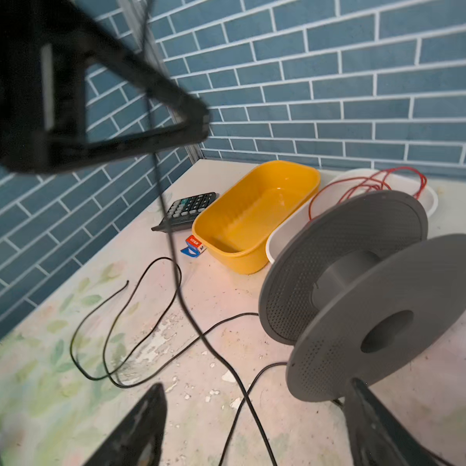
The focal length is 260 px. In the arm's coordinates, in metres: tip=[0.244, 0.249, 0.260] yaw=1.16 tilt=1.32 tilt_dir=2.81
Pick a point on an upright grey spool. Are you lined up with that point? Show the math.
Upright grey spool: at (418, 282)
Spot straight below the gripper: below the image
Error right in the image ≈ 0.103 m
Error up in the image ≈ 0.087 m
Image right, in the arm's axes = (cos(yaw), sin(yaw)) = (cos(1.16), sin(1.16)) = (0.399, 0.917)
Image up, in the arm's axes = (-sin(yaw), cos(yaw)) = (-0.917, 0.399)
Move = error right · image right + error up · image up = 0.103 · (0.399, 0.917) + 0.087 · (-0.917, 0.399) = (-0.039, 0.129) m
Goal = tip + move = (0.244, 0.249) + (-0.039, 0.129) = (0.205, 0.378) m
Length of the move = √((-0.039)² + 0.129²) = 0.135 m
Lined up (within 0.02 m)? 0.135 ≥ 0.02, so no
